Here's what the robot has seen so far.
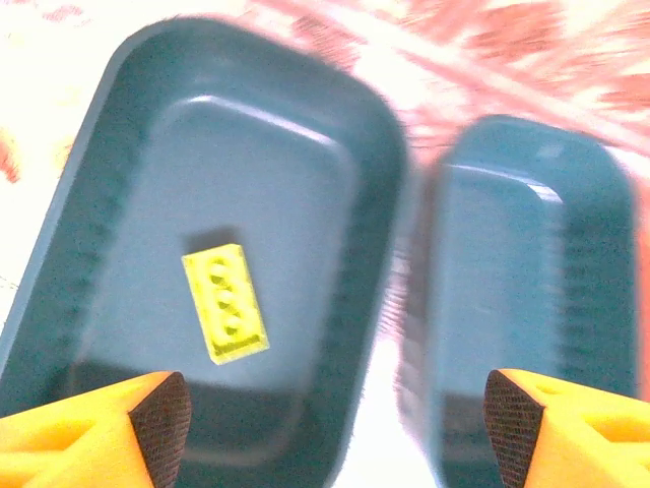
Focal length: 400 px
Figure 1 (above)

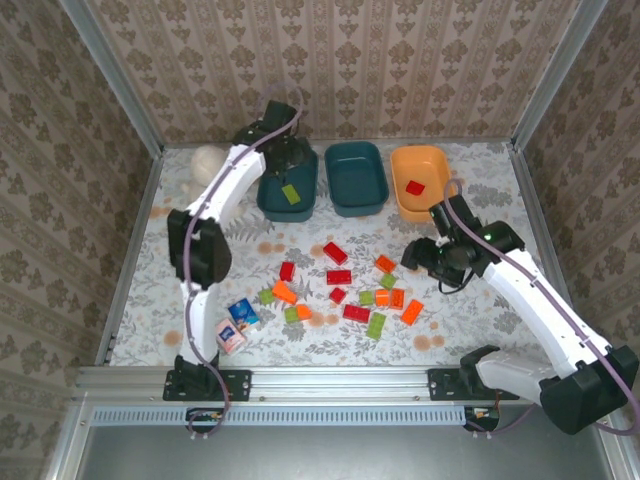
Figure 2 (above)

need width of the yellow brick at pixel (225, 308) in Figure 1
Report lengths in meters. Roughly 0.034 m.
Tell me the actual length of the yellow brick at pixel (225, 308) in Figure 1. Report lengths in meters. Roughly 0.067 m.
